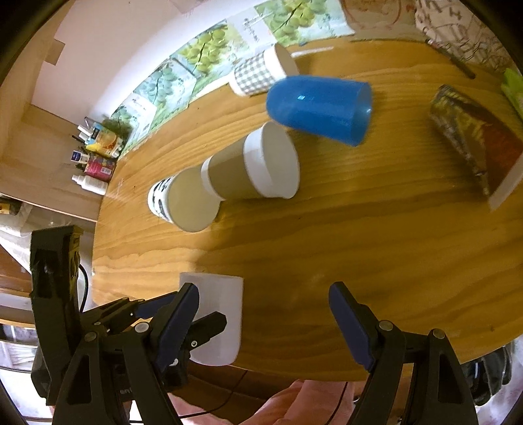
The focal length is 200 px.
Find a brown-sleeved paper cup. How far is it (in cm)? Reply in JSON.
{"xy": [260, 165], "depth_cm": 14.9}
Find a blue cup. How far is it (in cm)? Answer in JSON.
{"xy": [335, 108], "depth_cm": 14.3}
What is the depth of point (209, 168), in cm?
18.6
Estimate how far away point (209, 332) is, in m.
0.135
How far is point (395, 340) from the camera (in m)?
0.062
